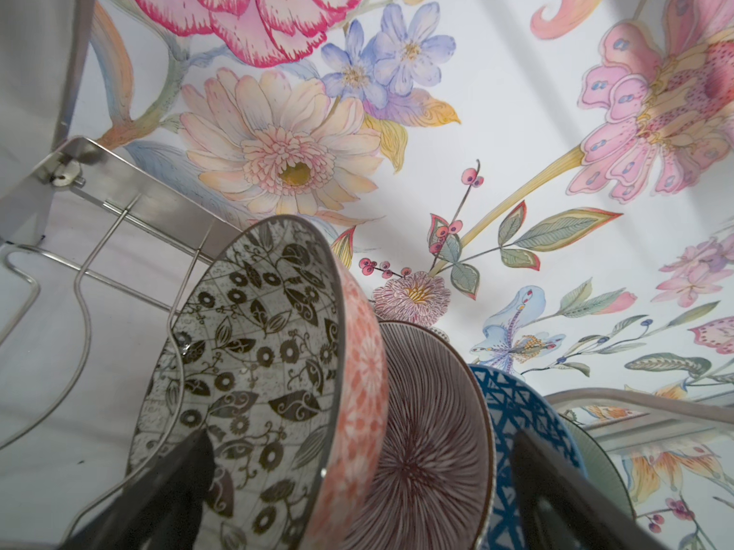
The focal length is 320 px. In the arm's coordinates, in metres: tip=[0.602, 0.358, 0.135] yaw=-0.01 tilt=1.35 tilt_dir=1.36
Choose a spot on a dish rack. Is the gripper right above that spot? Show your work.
Dish rack: pixel (12, 212)
Where the gripper would land: (355, 447)
Gap right in the image ≈ -0.116 m
Gap up in the image ≈ 0.065 m
Image right, in the arm's axes = (cos(yaw), sin(yaw)) = (cos(-0.01), sin(-0.01)) = (1.000, -0.010)
Image up, in the arm's axes = (-sin(yaw), cos(yaw)) = (0.010, 1.000)
Move = gap right × image right + gap up × image up = -0.116 × (1.000, -0.010) + 0.065 × (0.010, 1.000) = (-0.115, 0.066) m
Target = tip + move = (0.602, 0.358) + (-0.115, 0.066) = (0.487, 0.424) m
Distance to move = √((-0.115)² + 0.066²) = 0.133 m
Lined up (within 0.02 m)? 0.133 ≥ 0.02, so no
